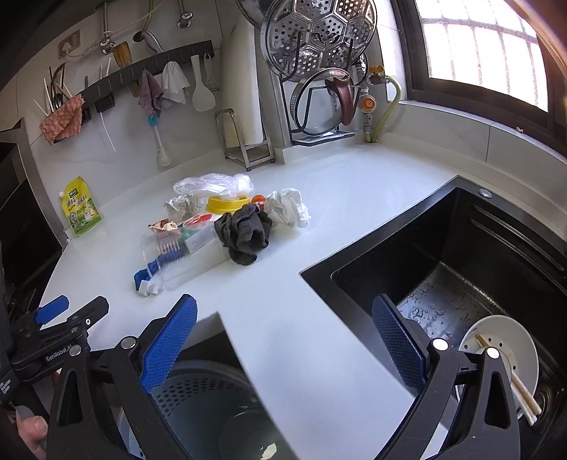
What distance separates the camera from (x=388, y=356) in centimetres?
14.4

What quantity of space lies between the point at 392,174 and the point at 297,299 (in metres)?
0.343

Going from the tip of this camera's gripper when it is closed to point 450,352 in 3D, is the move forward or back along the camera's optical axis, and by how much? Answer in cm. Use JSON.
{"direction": "back", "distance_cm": 7.2}

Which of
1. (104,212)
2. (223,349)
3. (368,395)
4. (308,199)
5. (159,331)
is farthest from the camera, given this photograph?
(104,212)

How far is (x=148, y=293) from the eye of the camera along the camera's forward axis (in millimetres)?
244

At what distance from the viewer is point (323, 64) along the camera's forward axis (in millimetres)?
392

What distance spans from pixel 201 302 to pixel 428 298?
0.430 meters

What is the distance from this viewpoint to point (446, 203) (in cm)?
32.4

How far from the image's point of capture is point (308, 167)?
0.485 metres

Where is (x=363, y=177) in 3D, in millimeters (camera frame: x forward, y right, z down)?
(406, 158, -130)

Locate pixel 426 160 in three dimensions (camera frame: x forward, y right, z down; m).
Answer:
(0.446, 0.366, -0.210)

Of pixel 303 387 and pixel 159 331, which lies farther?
pixel 303 387

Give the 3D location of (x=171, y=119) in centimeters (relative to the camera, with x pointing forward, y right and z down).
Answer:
(54.0, -35.6, -38.5)

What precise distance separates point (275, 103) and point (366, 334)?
1.675 feet

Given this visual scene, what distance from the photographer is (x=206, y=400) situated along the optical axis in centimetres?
28.0

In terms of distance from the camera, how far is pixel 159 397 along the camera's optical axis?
219 mm

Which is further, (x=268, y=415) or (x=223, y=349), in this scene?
(x=223, y=349)

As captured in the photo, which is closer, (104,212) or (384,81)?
(384,81)

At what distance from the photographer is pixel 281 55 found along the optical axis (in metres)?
0.337

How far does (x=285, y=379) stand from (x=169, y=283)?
0.195m

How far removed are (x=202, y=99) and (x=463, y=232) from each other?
0.766 m

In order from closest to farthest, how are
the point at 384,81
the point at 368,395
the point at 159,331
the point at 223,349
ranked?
1. the point at 159,331
2. the point at 368,395
3. the point at 223,349
4. the point at 384,81

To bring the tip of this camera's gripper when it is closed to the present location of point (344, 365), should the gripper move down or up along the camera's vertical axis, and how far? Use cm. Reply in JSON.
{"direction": "down", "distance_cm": 6.2}

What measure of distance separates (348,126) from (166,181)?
1.940ft

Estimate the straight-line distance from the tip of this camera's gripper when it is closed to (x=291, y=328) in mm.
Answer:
70

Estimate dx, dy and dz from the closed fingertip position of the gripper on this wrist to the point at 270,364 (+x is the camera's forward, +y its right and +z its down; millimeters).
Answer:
(31, -13, 66)

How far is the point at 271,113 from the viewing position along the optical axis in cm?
47.7
